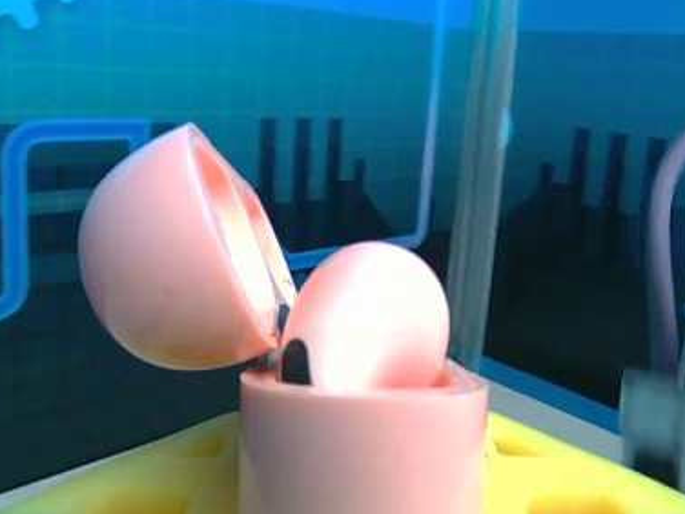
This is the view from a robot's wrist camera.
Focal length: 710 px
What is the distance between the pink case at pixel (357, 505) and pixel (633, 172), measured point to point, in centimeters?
roughly 77.2 centimeters
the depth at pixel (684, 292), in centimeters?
roughly 73.0 centimeters
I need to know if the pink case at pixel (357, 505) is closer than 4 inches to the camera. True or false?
true
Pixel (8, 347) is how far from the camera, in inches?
roughly 21.9 inches
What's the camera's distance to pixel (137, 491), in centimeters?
roughly 6.9 centimeters
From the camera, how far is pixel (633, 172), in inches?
roughly 29.5 inches
